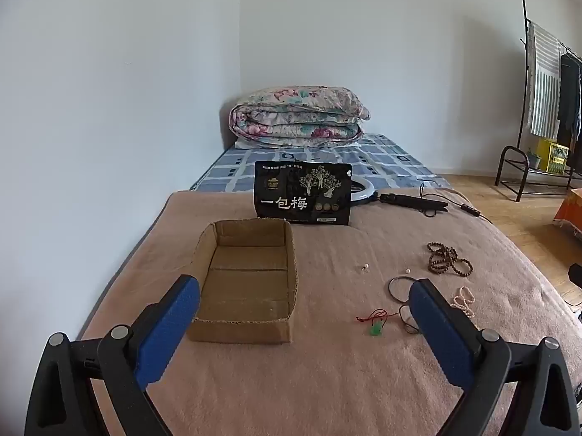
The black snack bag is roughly 14.6 centimetres across.
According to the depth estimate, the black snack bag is 62.6 centimetres from the camera.
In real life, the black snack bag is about 23.6 centimetres long.
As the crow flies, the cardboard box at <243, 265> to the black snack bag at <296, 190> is 23.1 centimetres.
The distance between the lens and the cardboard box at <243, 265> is 48.9 centimetres.
